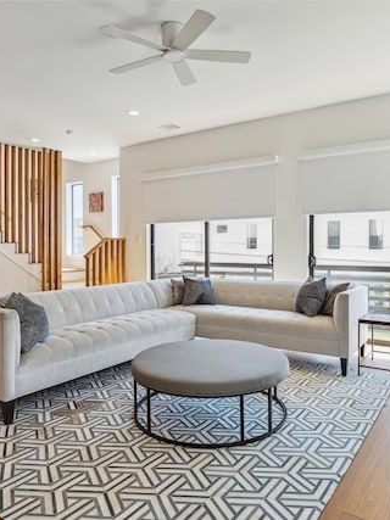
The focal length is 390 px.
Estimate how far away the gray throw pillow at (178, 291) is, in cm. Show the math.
Edge pixels: (177, 277), (178, 305)
Real span ≈ 33.6 cm
Apparent span = √((178 − 177)² + (305 − 277)²) = 28 px
Depth = focal length × real span ÷ apparent span = 390 × 33.6 ÷ 28 = 468.0 cm
